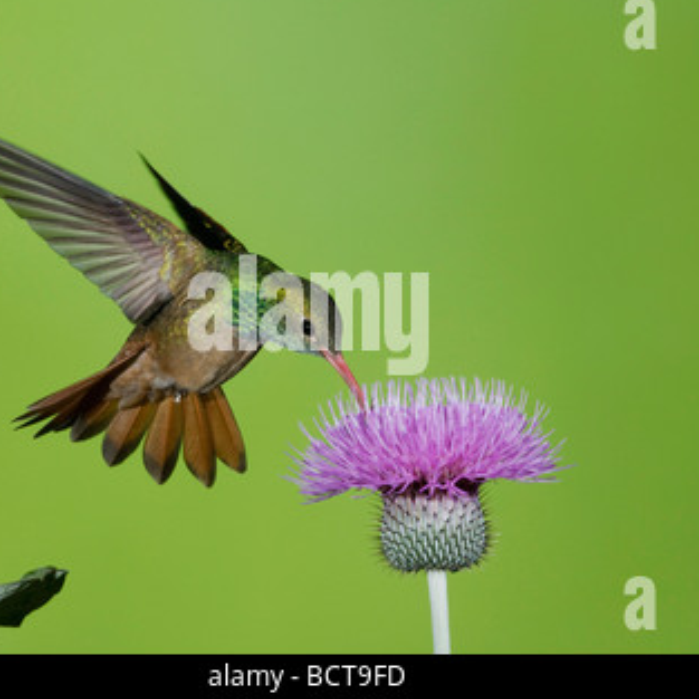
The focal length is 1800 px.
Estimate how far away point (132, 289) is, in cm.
42.1
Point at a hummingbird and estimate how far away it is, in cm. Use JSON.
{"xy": [157, 309], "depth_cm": 42.5}
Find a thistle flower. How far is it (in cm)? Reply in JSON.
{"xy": [427, 467], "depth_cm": 38.3}
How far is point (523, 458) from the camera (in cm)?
38.5
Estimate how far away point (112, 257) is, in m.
0.416
